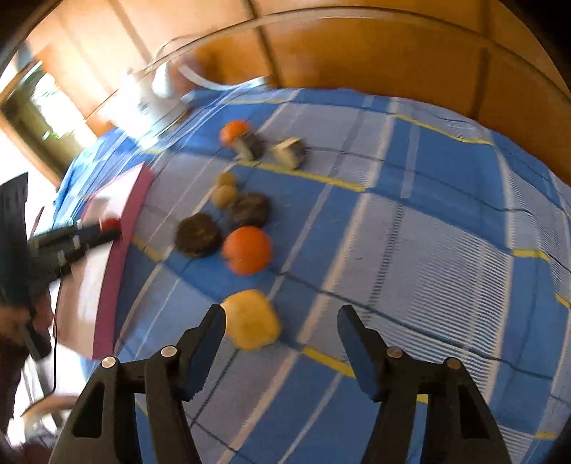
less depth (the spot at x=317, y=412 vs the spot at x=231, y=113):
spot at x=317, y=412
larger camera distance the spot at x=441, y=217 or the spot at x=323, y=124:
spot at x=323, y=124
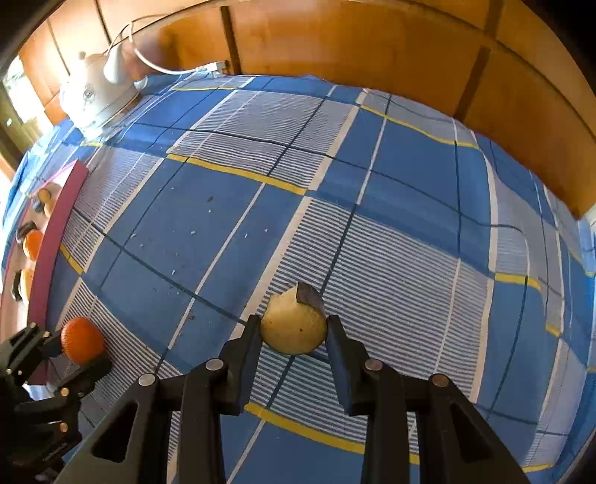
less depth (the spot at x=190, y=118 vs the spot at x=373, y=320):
spot at x=373, y=320
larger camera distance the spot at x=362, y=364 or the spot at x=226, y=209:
spot at x=226, y=209
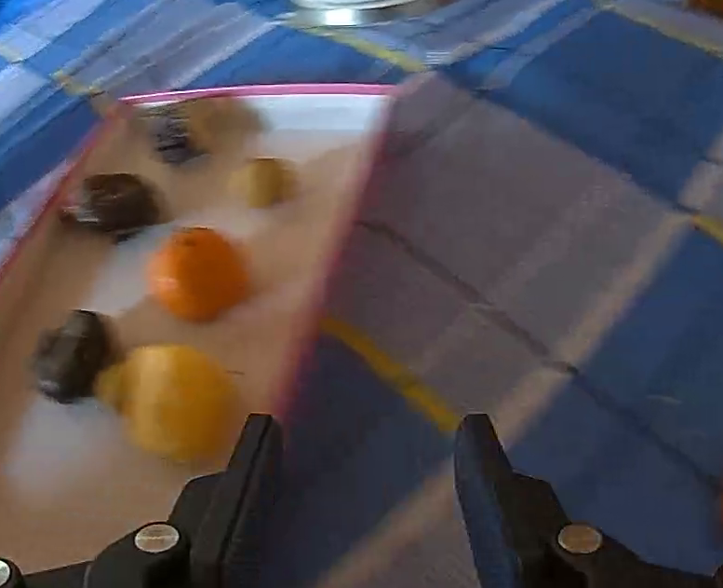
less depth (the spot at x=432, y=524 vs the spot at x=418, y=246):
spot at x=432, y=524
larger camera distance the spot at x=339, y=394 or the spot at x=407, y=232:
spot at x=407, y=232
